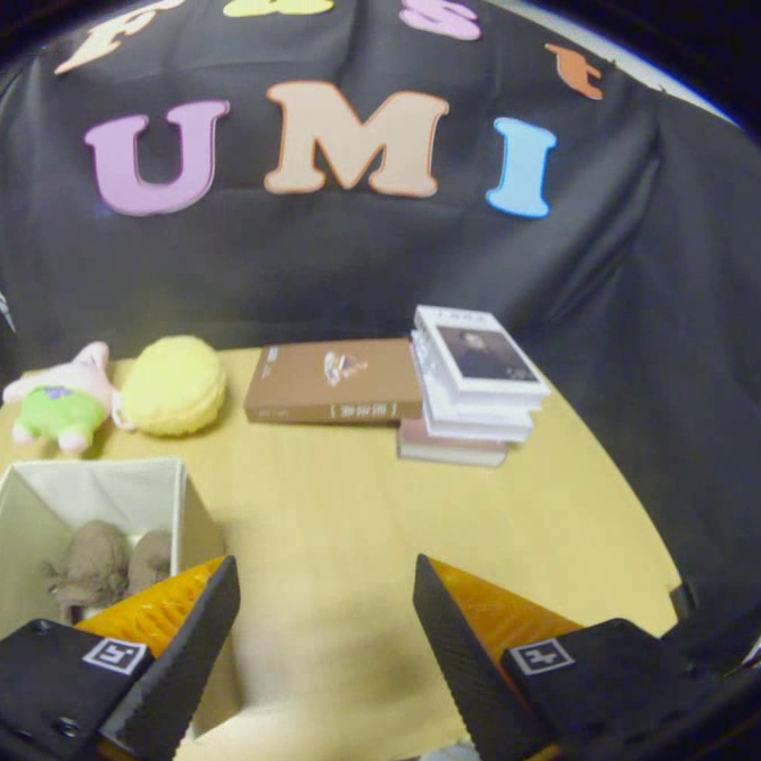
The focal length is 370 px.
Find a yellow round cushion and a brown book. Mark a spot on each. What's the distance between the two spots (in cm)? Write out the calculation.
Yellow round cushion: pixel (173, 394), depth ≈ 48.1 cm
Brown book: pixel (324, 382), depth ≈ 56.9 cm
Offset across the image ≈ 20.9 cm
Depth offset = 56.9 - 48.1 = 8.8 cm
Straight-line distance = √(offset across the image² + depth offset²) = √(20.9² + 8.8²) = 22.7 cm
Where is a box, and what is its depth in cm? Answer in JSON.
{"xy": [56, 496], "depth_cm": 31.3}
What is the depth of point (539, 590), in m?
0.369
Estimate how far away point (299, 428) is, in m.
0.574
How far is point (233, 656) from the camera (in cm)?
29.1
